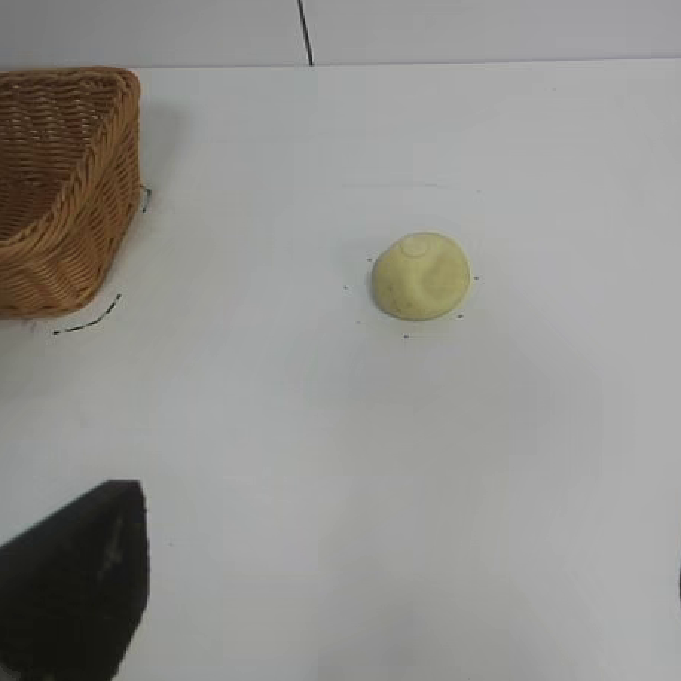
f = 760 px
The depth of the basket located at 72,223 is 46.2 cm.
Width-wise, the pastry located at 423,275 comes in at 6.7 cm.
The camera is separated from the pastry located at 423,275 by 48.1 cm.
